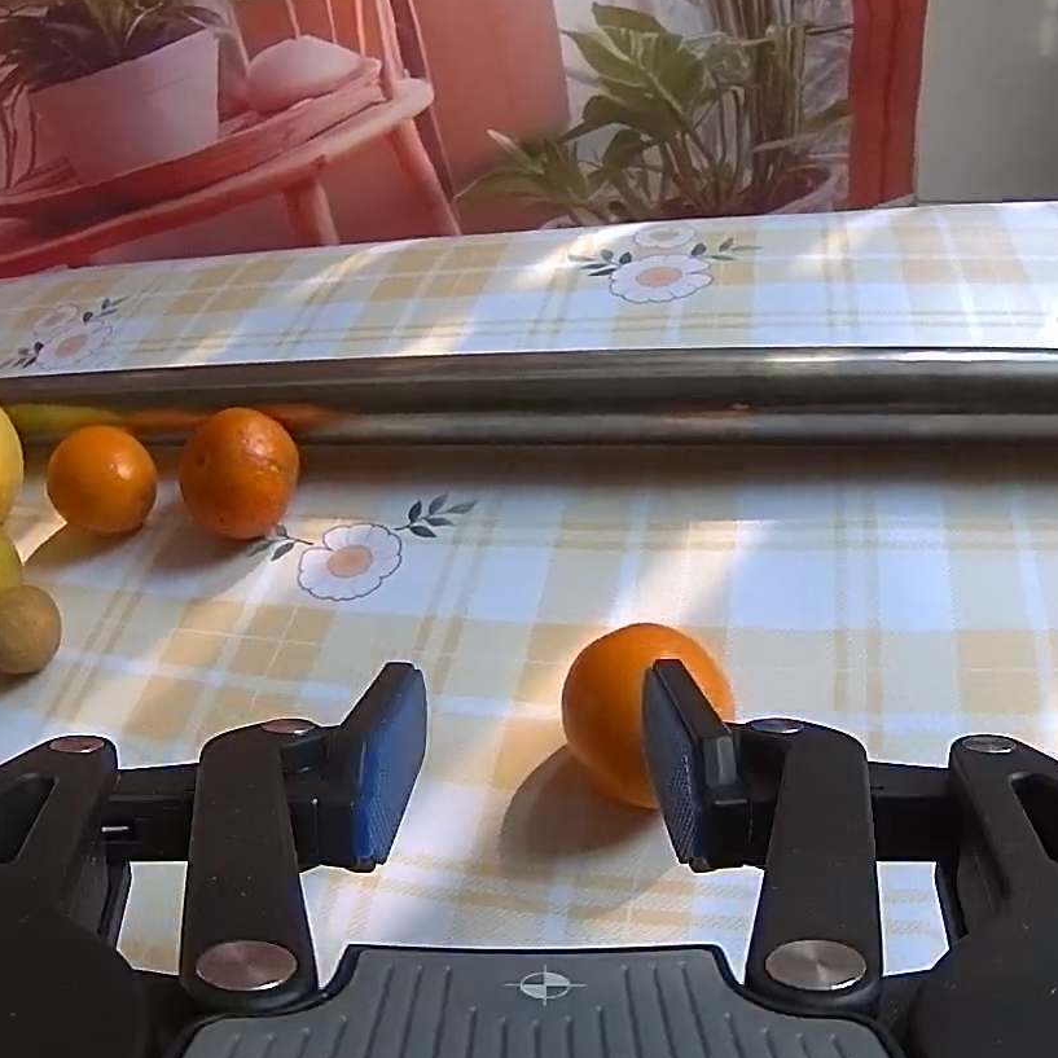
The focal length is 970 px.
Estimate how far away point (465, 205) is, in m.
0.780
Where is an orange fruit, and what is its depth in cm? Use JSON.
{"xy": [236, 477], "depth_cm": 27.1}
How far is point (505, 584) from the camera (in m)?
0.256
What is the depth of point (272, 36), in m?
0.631
